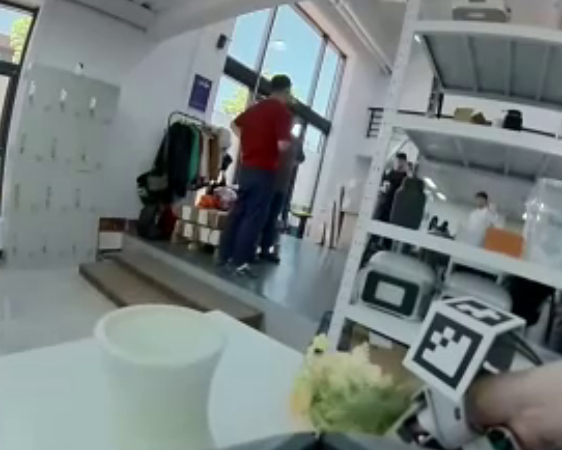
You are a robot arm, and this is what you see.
Q: What depth does the camera see point [113, 144] at, in meters?
A: 3.32
Q: Point [339, 334] or point [193, 54]: which one is nearer the camera?
A: point [339, 334]
Q: Is point [326, 121] less than 4 m out from the lens? True or false?
A: false
